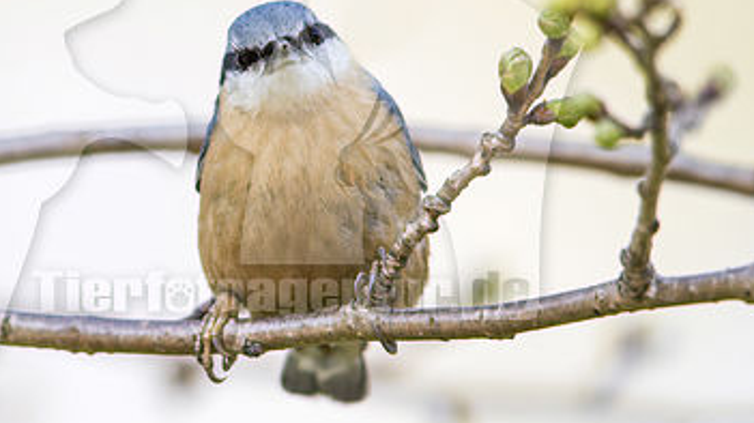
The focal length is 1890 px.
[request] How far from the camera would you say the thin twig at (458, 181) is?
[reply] About 45.2 centimeters
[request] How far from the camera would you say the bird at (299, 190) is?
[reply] About 56.9 centimeters
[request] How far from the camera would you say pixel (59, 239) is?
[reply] About 57.5 centimeters
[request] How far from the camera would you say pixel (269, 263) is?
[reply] About 57.4 centimeters
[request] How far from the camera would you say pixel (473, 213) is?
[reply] About 54.4 centimeters
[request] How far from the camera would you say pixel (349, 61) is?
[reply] About 54.7 centimeters
